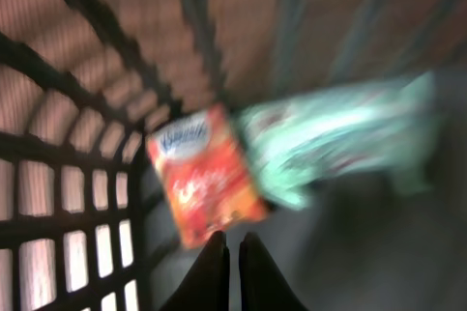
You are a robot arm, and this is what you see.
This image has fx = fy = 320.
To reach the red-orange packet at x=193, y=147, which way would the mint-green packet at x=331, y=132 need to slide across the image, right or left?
Left.

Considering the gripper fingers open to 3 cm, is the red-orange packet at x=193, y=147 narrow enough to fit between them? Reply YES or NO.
NO.

